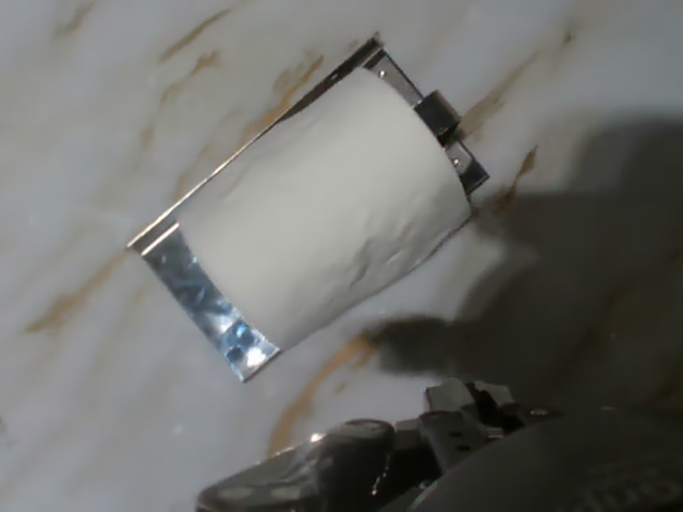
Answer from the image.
From the viewpoint of this photo, the roll at pixel (x=333, y=199) is 26.0 cm away.
In the real scene, pixel (x=199, y=175) and the roll at pixel (x=333, y=199) are separated by 13.9 cm, point to point.
Of pixel (x=199, y=175) and pixel (x=279, y=283), the shallower in depth is pixel (x=279, y=283).
The real-world distance between pixel (x=586, y=135) and pixel (x=283, y=260) is approximately 21.2 cm.
